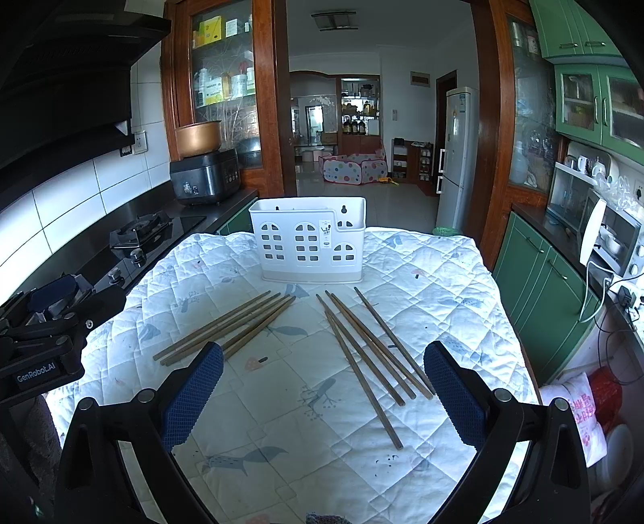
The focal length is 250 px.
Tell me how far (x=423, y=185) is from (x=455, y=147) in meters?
2.32

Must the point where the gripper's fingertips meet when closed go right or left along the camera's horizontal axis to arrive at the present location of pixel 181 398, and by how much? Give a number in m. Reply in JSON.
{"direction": "left", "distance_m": 0.050}

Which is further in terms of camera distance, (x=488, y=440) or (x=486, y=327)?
(x=486, y=327)

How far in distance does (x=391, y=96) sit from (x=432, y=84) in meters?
0.81

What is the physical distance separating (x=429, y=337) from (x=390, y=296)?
107mm

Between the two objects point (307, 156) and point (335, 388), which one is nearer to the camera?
point (335, 388)

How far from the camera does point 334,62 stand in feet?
11.13

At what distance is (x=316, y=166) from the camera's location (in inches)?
183.72

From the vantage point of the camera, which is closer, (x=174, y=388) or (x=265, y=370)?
(x=174, y=388)

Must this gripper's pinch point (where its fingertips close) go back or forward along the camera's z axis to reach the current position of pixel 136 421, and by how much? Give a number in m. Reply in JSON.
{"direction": "back", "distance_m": 0.079}

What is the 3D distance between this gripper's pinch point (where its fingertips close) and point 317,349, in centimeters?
21.5

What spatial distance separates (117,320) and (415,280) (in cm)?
60.8

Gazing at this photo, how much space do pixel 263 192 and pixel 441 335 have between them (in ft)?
3.66

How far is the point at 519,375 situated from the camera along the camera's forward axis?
0.25m

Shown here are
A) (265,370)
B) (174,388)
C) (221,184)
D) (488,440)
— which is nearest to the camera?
(488,440)

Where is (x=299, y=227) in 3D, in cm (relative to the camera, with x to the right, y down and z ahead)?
(-3.5, -7.6, 39.8)

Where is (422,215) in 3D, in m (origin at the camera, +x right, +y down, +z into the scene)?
(1.241, -0.714, 2.786)

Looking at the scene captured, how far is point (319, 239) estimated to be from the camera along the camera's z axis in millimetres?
408

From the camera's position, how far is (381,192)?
351.9cm

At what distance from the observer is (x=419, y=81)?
121.67 inches

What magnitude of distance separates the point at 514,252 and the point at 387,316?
3.639 ft

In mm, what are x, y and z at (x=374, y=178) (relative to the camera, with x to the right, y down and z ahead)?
(928, -1652, 3977)

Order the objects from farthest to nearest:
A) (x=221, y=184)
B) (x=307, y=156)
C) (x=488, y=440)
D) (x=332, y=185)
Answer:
(x=307, y=156)
(x=332, y=185)
(x=221, y=184)
(x=488, y=440)

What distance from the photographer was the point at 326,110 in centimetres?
425.9

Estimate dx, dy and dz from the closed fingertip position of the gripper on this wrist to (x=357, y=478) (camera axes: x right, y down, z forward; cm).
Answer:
(3.5, 16.8, 5.5)

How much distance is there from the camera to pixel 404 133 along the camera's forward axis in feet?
12.17

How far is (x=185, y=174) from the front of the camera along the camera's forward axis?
2.927 feet
